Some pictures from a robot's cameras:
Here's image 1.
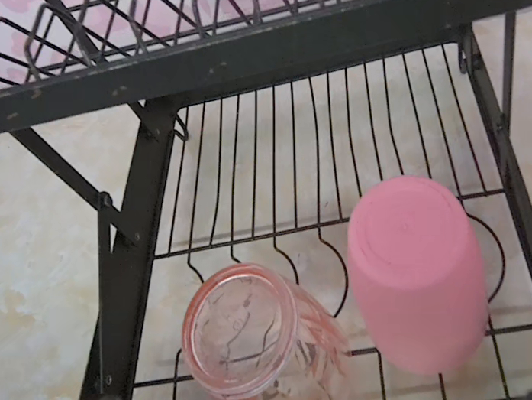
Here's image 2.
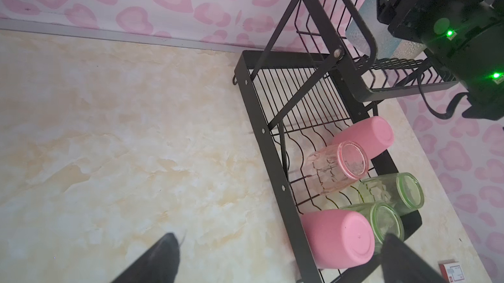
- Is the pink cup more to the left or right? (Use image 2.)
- right
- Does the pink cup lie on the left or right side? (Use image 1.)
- right
